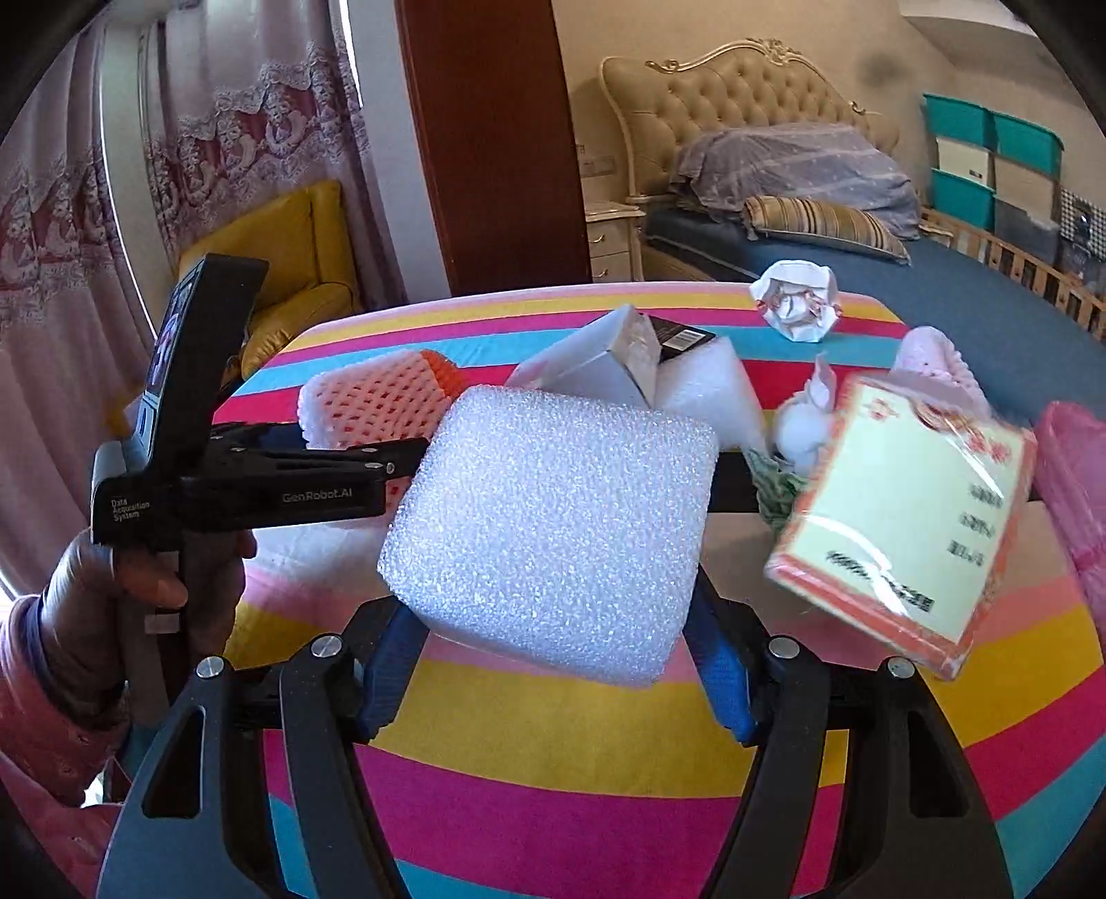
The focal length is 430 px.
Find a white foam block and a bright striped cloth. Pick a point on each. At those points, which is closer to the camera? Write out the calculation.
White foam block: at (547, 532), depth ≈ 9.0 cm
Bright striped cloth: at (512, 779), depth ≈ 12.0 cm
Compare the depths: 9.0 < 12.0
Closer: white foam block
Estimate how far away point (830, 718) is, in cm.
5.9
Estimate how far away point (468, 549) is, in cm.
9.0
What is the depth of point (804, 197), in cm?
124.4
